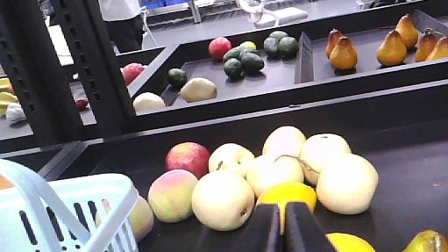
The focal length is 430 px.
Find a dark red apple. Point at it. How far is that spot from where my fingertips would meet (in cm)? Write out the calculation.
Where the fingertips would meet: pixel (279, 235), depth ≈ 12.0 cm
Dark red apple: pixel (221, 45), depth ≈ 149.4 cm
Ahead = object depth - fingertip depth = 149.4 - 12.0 = 137.4 cm
Right of the fingertips ≈ -19.7 cm
Down from the fingertips ≈ -31.1 cm
Straight-line distance = √(ahead² + right² + down²) = √(137.4² + (-19.7)² + (-31.1)²) = 142.2 cm
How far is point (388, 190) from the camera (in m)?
0.63
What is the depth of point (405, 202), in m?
0.59
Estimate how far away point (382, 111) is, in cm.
79.7
